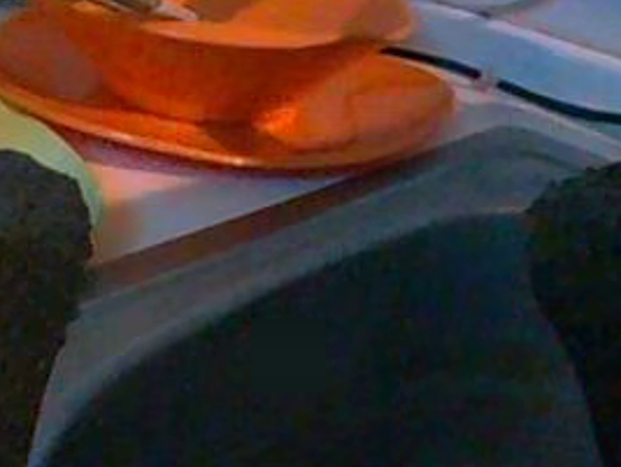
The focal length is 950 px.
- Now determine: point (x=201, y=307) or the orange plate at (x=345, y=117), which is farther from the camera?
- the orange plate at (x=345, y=117)
- How far is point (x=215, y=238) from me, looking through this camera?
- approximately 319mm
- Need the farther of point (x=136, y=275) and point (x=280, y=210) from the camera.
- point (x=280, y=210)
- Which one is more in the foreground, point (x=277, y=279) or point (x=89, y=412)?
- point (x=89, y=412)
- Find the depth of point (x=608, y=347).
- approximately 90mm
- how far between the orange plate at (x=345, y=117) and point (x=201, y=307)
- approximately 156mm
- Find the real distance, not the image one, between point (x=215, y=238) and point (x=277, y=279).
- approximately 27mm
